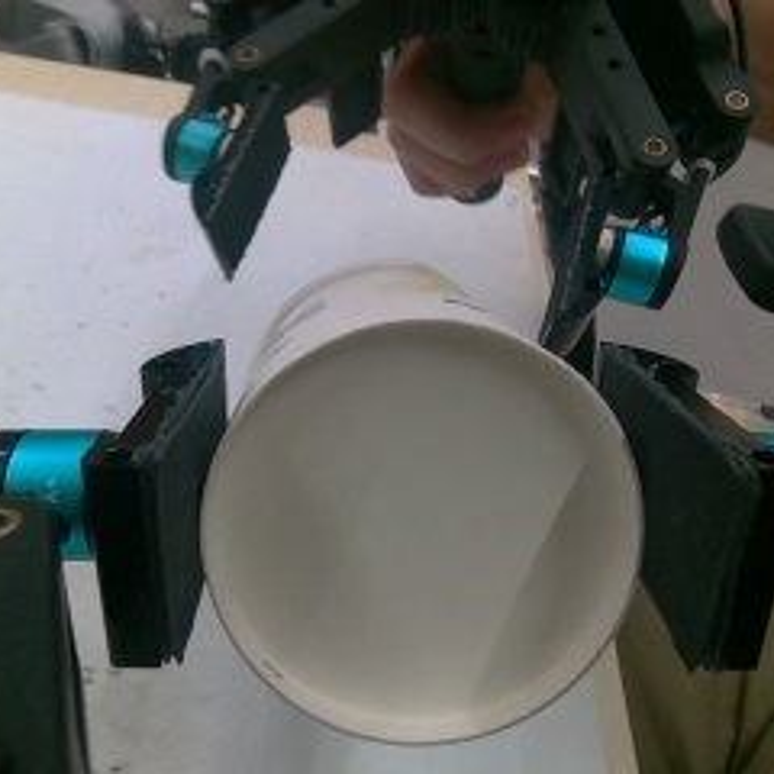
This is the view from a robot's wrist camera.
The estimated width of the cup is 2.2 inches.
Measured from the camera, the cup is 3.5 inches away.
